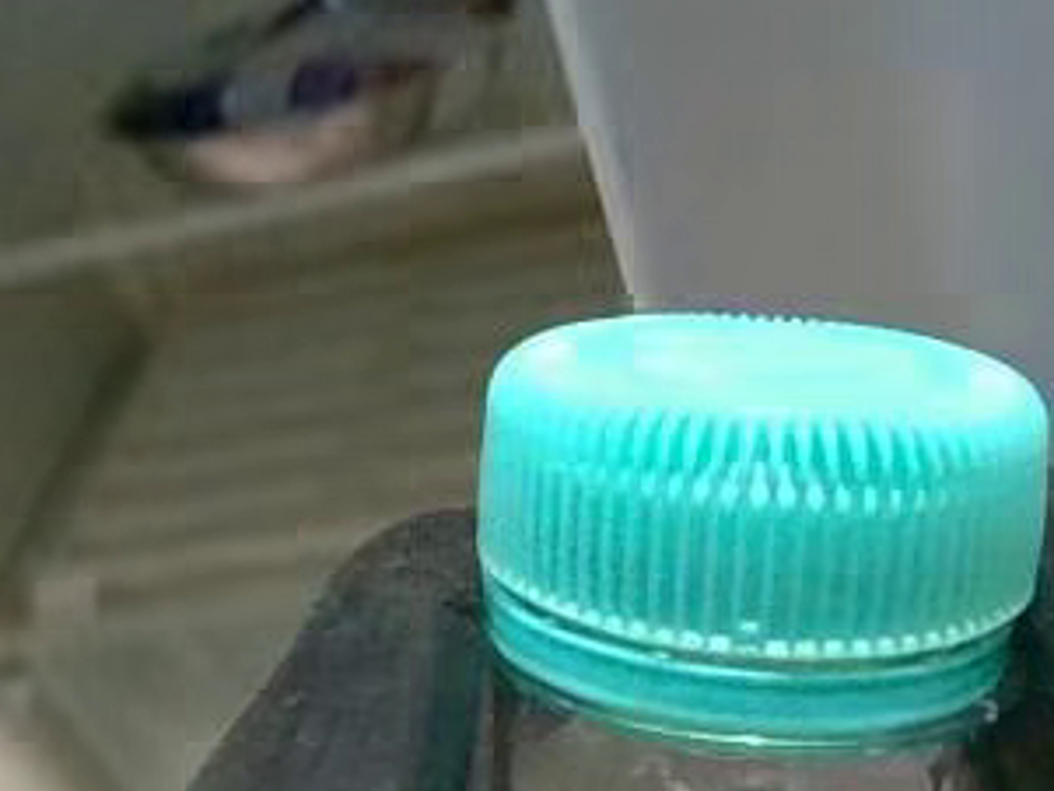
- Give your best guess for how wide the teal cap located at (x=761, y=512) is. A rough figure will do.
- Somewhere near 1 in.
